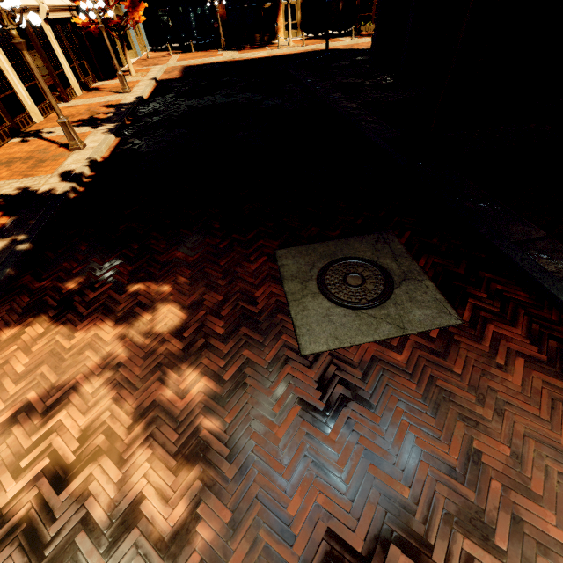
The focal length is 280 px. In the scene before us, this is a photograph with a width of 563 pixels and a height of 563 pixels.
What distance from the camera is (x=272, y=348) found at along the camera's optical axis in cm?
343

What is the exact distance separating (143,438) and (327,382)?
1.96m

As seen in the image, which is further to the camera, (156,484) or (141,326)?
(141,326)

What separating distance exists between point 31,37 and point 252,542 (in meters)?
19.6

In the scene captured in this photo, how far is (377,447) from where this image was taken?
261cm

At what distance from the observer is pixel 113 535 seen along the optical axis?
2316 mm

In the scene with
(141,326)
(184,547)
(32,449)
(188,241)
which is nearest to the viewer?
(184,547)

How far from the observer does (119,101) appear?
1349cm

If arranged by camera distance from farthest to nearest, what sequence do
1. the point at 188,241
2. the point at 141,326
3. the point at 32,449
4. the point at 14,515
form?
the point at 188,241 > the point at 141,326 > the point at 32,449 > the point at 14,515

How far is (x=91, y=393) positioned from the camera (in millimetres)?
3207

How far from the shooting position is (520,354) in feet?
10.3

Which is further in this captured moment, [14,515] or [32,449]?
[32,449]

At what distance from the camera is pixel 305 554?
2.15 metres

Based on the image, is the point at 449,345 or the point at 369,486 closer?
the point at 369,486

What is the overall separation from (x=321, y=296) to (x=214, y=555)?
2815 mm

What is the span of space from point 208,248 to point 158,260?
86 cm

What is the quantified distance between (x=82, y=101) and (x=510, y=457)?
1968 centimetres

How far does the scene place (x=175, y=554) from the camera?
221 cm

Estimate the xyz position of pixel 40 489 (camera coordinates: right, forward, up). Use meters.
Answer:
(-2.21, 2.58, -1.91)

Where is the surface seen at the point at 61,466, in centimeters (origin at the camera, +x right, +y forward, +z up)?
(-212, 271, -178)

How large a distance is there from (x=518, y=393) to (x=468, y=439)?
784 mm

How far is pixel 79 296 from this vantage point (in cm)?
436

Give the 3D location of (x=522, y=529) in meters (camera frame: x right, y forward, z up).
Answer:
(1.85, 2.15, -1.89)
